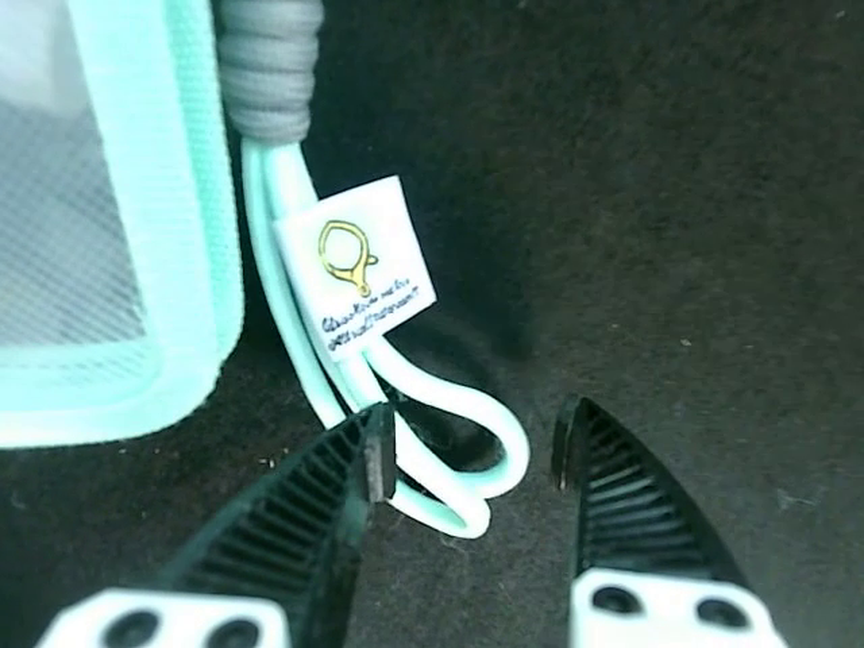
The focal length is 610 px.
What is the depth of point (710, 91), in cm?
13.5
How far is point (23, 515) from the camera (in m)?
0.14
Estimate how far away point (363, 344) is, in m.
0.12
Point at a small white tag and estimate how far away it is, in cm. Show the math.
Location: (353, 255)
Edge pixels: (334, 196), (380, 335)
Size in the image = sqrt((380 - 334)**2 + (335 - 196)**2) = 146 px
True size ~ 2.9 cm
Distance = focal length * true size / size in the image = 610 * 2.9 / 146 = 12.1 cm
